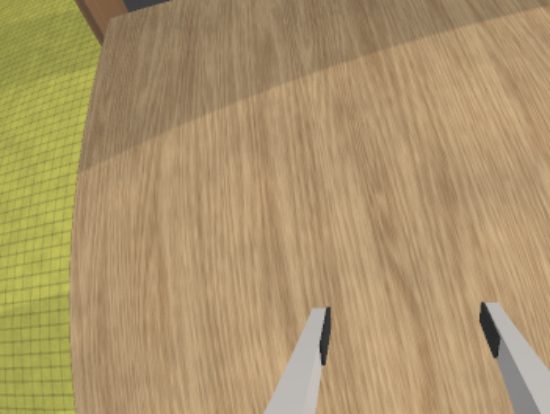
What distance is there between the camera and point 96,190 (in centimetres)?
28.0

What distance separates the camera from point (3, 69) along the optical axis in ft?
5.273

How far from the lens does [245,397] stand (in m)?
0.210

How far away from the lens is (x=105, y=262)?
0.842ft

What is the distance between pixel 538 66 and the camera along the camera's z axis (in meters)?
0.259

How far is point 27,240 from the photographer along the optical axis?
1.206 metres

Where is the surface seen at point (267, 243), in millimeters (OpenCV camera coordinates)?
(-5, 21, 242)

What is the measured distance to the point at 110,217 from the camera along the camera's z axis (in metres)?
0.269

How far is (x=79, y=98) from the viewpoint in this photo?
140.7cm

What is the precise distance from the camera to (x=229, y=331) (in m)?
0.226
